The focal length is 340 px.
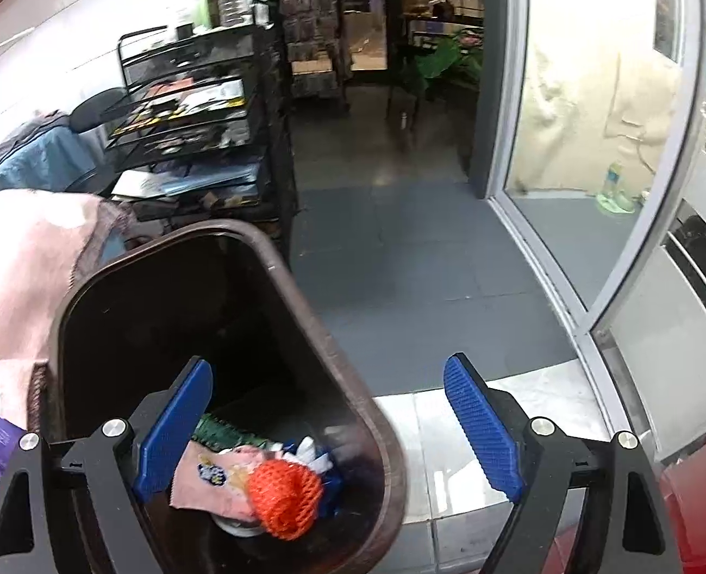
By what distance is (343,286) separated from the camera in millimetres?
1132

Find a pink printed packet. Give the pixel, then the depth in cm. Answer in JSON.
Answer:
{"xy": [213, 480], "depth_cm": 29.5}

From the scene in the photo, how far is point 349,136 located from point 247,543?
2.364 m

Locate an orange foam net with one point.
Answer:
(287, 497)

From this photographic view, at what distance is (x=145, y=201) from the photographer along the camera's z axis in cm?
62.5

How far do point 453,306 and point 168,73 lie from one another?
3.425 feet

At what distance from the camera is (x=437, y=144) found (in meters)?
2.083

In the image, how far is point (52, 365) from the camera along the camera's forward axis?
0.173m

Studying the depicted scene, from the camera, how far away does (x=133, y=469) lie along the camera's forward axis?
56mm

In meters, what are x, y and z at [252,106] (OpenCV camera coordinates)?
(-0.193, -0.355, 0.571)

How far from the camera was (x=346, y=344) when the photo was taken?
96.9 cm

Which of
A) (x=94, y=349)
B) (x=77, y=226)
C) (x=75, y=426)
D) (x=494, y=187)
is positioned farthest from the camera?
(x=494, y=187)

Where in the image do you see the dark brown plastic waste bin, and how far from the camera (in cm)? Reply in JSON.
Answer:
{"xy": [366, 410], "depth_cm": 17.3}

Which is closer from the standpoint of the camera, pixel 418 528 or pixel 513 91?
pixel 418 528

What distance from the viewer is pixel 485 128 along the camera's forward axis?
1281 millimetres

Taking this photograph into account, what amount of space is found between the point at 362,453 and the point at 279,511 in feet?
0.552

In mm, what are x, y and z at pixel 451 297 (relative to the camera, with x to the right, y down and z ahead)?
(329, 37, 1082)

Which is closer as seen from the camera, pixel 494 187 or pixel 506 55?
pixel 506 55

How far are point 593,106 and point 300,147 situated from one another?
1.770 m

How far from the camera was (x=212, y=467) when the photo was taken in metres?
0.309
